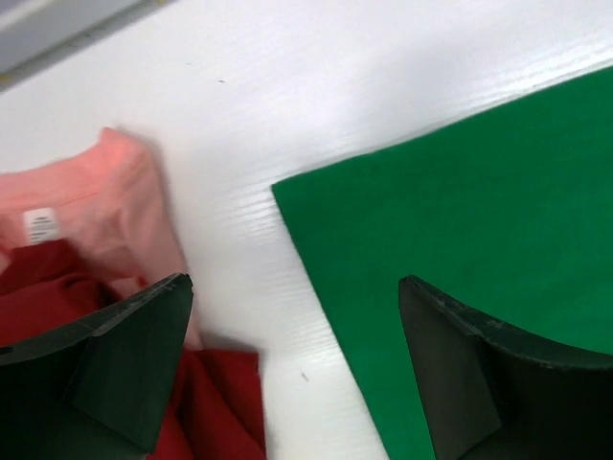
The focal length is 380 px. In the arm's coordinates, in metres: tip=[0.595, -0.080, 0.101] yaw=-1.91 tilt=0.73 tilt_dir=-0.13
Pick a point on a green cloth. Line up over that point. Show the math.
Green cloth: pixel (490, 206)
Where the gripper would land: (323, 238)
Error right in the image ≈ 0.093 m
Error up in the image ≈ 0.021 m
Image right, in the arm's axes = (cos(yaw), sin(yaw)) = (cos(-1.91), sin(-1.91)) = (-0.333, -0.943)
Image up, in the arm's axes = (-sin(yaw), cos(yaw)) = (0.943, -0.333)
Move = error right * image right + error up * image up = 0.093 * (-0.333, -0.943) + 0.021 * (0.943, -0.333) = (-0.011, -0.095) m
Goal = tip + move = (0.595, -0.080) + (-0.011, -0.095) = (0.584, -0.175) m
Distance to move = sqrt((-0.011)^2 + (-0.095)^2) = 0.096 m
Lined up already (within 0.02 m)? 0.096 >= 0.02, so no
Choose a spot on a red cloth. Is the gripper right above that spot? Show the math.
Red cloth: pixel (214, 421)
Where the gripper would land: (323, 238)
Error right in the image ≈ -0.065 m
Error up in the image ≈ -0.113 m
Image right, in the arm's axes = (cos(yaw), sin(yaw)) = (cos(-1.91), sin(-1.91)) = (-0.333, -0.943)
Image up, in the arm's axes = (-sin(yaw), cos(yaw)) = (0.943, -0.333)
Move = error right * image right + error up * image up = -0.065 * (-0.333, -0.943) + (-0.113) * (0.943, -0.333) = (-0.085, 0.099) m
Goal = tip + move = (0.595, -0.080) + (-0.085, 0.099) = (0.510, 0.019) m
Distance to move = sqrt((-0.085)^2 + 0.099^2) = 0.130 m
Lined up (within 0.02 m)? 0.130 >= 0.02, so no
